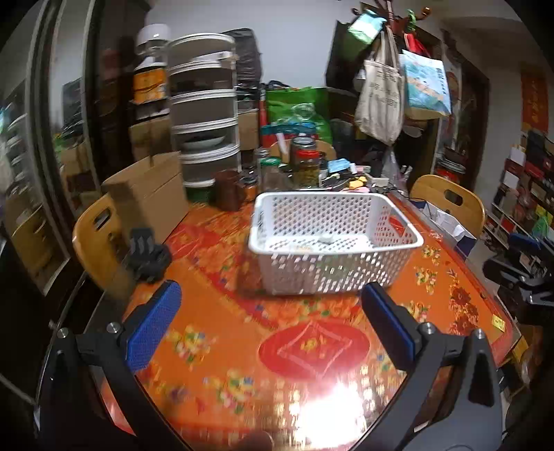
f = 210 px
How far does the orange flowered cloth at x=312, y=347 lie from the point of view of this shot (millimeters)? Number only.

292

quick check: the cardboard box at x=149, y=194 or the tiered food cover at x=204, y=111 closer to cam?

cardboard box

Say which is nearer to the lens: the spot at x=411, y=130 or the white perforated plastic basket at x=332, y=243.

white perforated plastic basket at x=332, y=243

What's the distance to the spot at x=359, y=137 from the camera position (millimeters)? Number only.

1194

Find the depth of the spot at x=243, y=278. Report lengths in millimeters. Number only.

427

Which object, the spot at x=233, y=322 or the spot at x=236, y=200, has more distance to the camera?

spot at x=236, y=200

